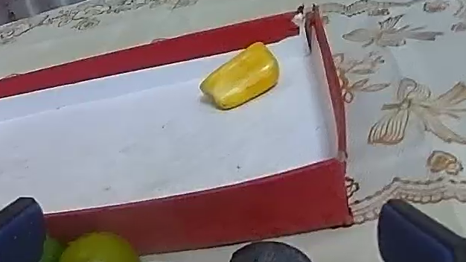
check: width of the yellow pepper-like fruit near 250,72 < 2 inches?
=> Yes
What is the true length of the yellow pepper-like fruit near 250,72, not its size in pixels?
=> 1.9 inches
